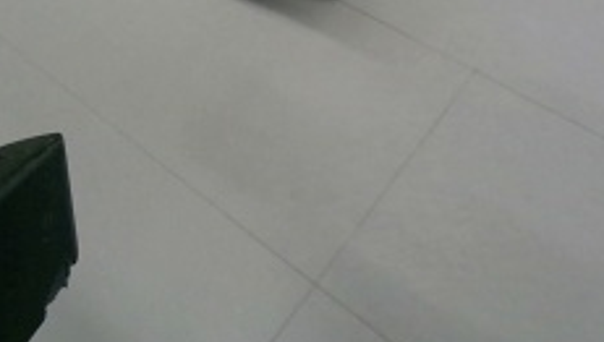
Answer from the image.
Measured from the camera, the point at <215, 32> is 22.7 centimeters away.
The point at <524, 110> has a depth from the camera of 19.3 centimeters.
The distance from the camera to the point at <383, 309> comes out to 17.8 centimeters.
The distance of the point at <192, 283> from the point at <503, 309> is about 9.8 centimeters.
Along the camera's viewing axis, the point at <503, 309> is 17.3 centimeters out.
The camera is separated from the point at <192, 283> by 19.1 centimeters.
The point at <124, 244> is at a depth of 20.1 centimeters.
